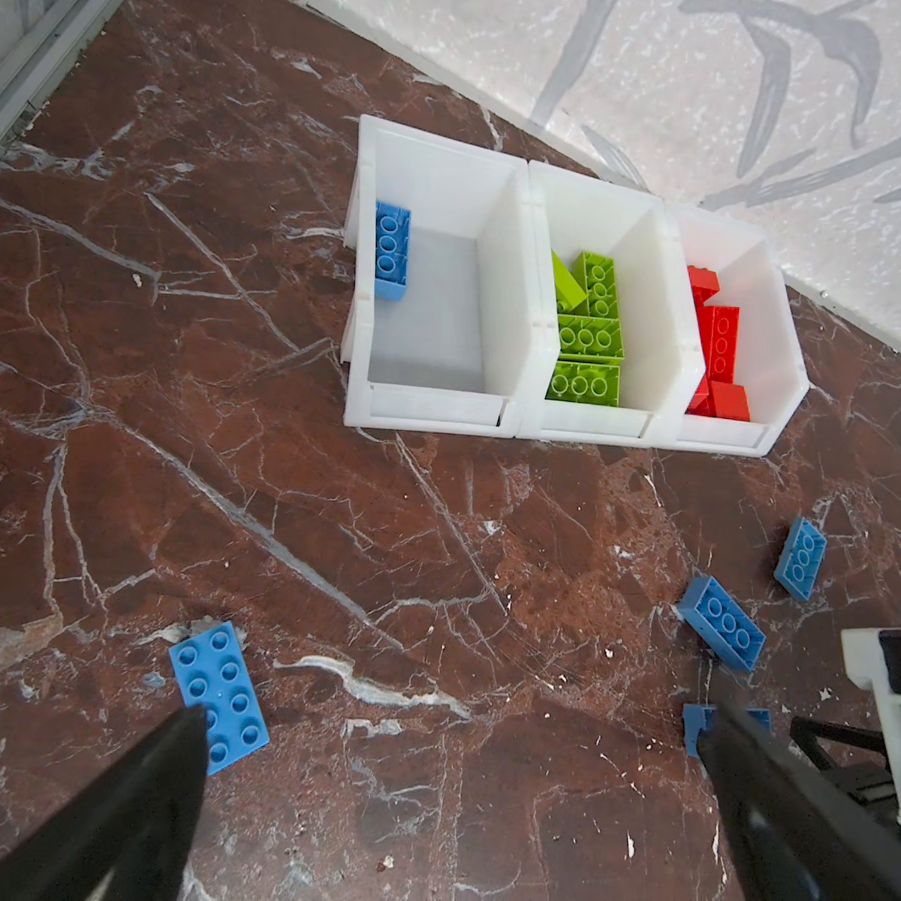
After mirroring the image top-to-bottom, which would appear higher, the green lego @ (587, 383) or the blue lego @ (212, 673)?
the blue lego
To shove the green lego @ (587, 383) toward the middle of the image, which side of it do you press on, left or right?
right
With pixel x growing to the right, is the green lego @ (587, 383)'s x-coordinate smaller or larger than the gripper's in the camera image?
larger
